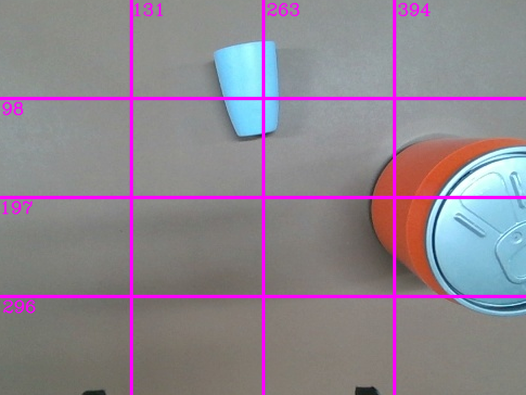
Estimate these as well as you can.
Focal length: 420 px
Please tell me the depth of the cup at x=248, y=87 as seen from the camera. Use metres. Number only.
0.513
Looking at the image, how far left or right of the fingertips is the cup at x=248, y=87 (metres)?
right: 0.001
